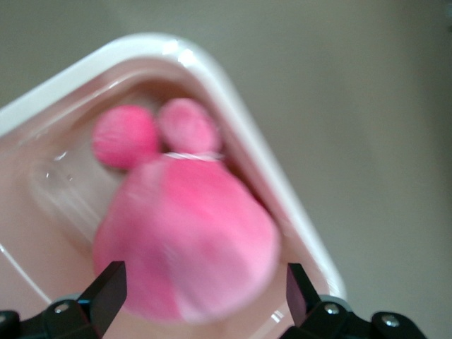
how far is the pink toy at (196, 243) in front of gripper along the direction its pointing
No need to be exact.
approximately 32 mm
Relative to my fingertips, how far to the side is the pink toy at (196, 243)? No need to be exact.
left by 11 mm
